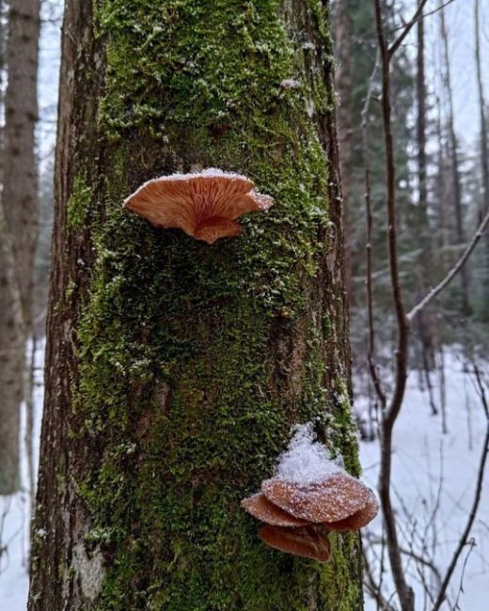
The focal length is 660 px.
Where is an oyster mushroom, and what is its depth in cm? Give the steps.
Pixel: (199, 202)
Edges: (124, 202), (273, 202)
Size in the image = 273 - 124 = 149 px
Real size ≈ 9.0 cm
Depth = focal length * real size / size in the image = 660 * 9.0 / 149 = 39.9 cm
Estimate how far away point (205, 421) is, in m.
0.416
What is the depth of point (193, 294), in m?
0.427
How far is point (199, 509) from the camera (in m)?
0.407
